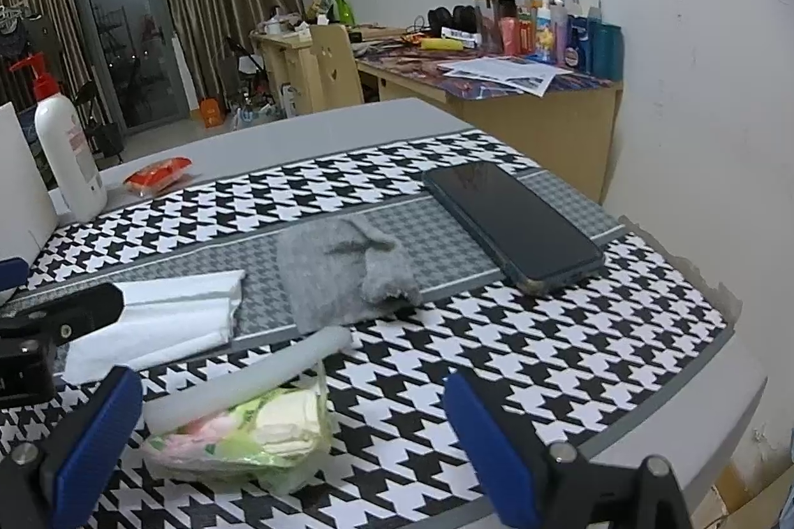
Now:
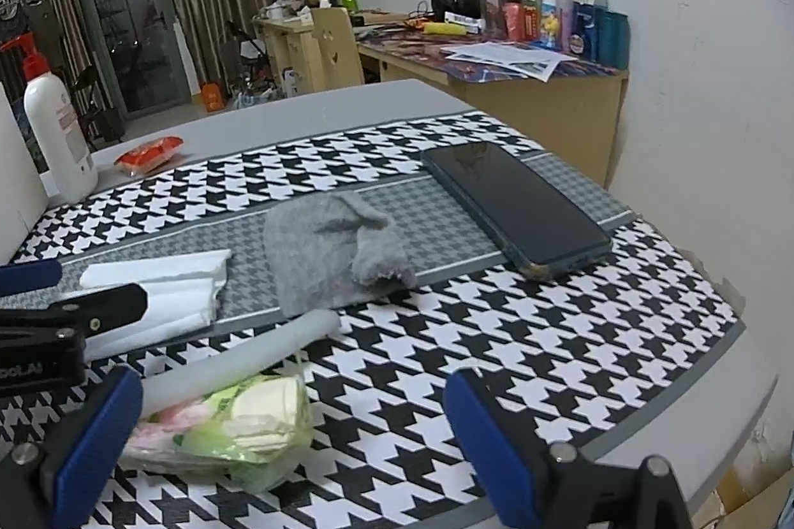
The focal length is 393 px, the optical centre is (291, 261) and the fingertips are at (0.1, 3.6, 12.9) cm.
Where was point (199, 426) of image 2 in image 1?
[228, 435]
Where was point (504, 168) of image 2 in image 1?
[502, 187]
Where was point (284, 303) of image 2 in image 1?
[299, 321]
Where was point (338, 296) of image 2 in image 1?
[348, 313]
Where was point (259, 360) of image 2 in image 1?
[278, 374]
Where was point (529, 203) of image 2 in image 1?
[525, 221]
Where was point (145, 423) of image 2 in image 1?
[175, 435]
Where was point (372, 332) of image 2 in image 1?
[381, 346]
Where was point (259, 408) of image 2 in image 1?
[281, 418]
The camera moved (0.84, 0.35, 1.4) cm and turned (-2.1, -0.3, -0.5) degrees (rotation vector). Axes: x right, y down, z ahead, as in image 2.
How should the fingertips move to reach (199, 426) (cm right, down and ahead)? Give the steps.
Same point in image 1: (228, 435)
Lens distortion: large, but it has little effect on this depth
With the camera's turn undone = (228, 435) rotated by (2.1, 0.3, 0.5) degrees = (230, 417)
Parallax in x = 230 − 199 = 31 px
Pixels from centre = 230 − 291 = -61 px
Depth = (focal length × move right − pixels from centre × move ahead) ÷ parallax = (393 × 0.84 − (-61) × 1.4) ÷ 31 = (330.12 − (-85.4)) ÷ 31 = 415.52 ÷ 31 = 13.4 cm
Right of the camera ≈ -3.4 cm
Down from the camera ≈ 6.1 cm
Offset = (right, down, depth) − fingertips = (-3.4, 6.1, 13.4) − (0.1, 3.6, 12.9) = (-3.5, 2.5, 0.5) cm
If I closed now, would that point be between the fingertips? no
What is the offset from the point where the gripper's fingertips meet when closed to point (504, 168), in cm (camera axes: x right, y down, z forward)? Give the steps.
Same point in image 1: (502, 187)
Lens distortion: too large to triangulate
Depth ≈ 26.3 cm
Right of the camera ≈ 16.4 cm
Down from the camera ≈ -7.2 cm
Offset = (right, down, depth) − fingertips = (16.4, -7.2, 26.3) − (0.1, 3.6, 12.9) = (16.3, -10.8, 13.4) cm
If I closed now, would that point be between the fingertips? no
